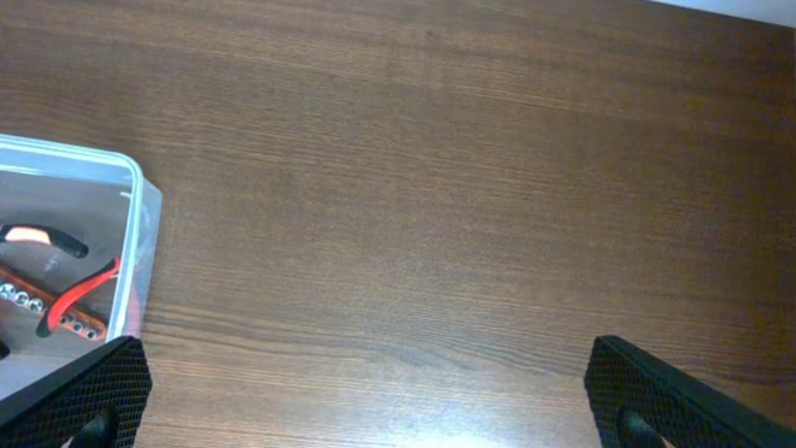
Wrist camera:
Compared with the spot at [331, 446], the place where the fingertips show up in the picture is higher.
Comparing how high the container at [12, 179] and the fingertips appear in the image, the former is higher.
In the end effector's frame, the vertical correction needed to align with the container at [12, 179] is 3.5 in down.
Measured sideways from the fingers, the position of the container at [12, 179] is 12.4 in to the left.
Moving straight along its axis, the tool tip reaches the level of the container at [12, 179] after 11.8 in.
